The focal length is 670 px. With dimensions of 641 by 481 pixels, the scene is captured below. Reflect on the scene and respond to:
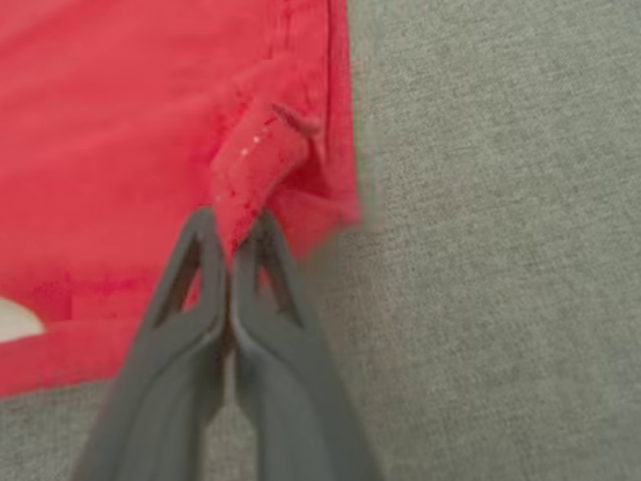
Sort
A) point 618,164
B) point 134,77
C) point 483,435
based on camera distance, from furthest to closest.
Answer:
point 134,77 → point 618,164 → point 483,435

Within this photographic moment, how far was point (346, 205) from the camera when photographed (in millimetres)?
174

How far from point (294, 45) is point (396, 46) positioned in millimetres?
31

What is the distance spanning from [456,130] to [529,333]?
0.056m

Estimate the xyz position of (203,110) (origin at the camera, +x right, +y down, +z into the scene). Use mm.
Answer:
(-32, -36, 179)

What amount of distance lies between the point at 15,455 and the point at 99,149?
0.263 feet

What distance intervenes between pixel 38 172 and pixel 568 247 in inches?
5.48

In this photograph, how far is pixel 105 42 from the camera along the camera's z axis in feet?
0.671

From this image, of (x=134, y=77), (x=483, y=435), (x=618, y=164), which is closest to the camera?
(x=483, y=435)

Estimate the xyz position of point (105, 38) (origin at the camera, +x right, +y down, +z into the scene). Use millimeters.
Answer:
(-70, -65, 205)

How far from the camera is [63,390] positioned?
16.4 centimetres

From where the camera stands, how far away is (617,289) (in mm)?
155

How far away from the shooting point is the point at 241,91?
18.0cm

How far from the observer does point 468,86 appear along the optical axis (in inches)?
7.31

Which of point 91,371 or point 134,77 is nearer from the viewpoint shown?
point 91,371

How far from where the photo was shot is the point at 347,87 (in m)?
0.192

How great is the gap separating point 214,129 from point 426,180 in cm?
5.7

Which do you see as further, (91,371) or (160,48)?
(160,48)

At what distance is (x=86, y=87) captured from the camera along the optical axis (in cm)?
19.5

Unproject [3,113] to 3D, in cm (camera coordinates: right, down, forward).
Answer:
(-10.0, -3.9, 19.7)

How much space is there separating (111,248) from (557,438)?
109 mm

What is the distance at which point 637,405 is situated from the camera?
0.145 m
